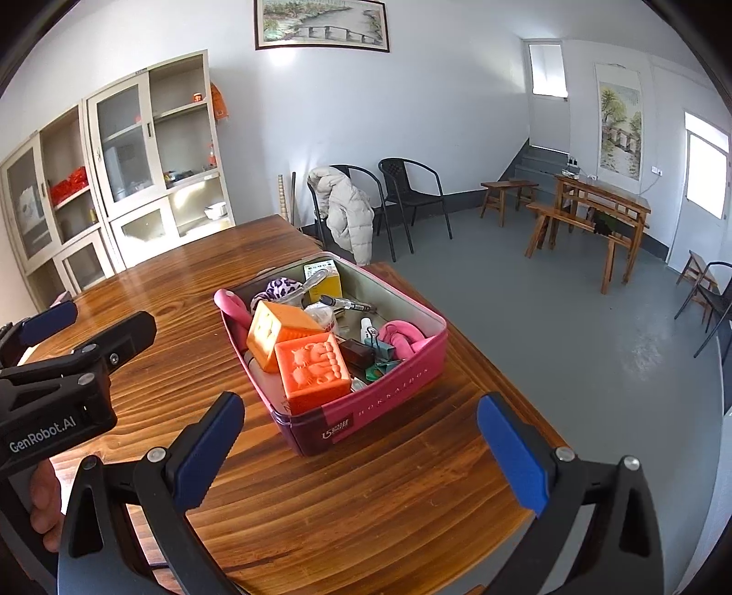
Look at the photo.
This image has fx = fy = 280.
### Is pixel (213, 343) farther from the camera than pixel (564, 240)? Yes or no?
No.

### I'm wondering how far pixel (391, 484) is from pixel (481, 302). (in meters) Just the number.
1.6

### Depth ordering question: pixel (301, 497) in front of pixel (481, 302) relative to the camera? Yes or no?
Yes.

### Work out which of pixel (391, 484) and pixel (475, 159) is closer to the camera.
pixel (391, 484)

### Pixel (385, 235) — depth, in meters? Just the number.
2.5

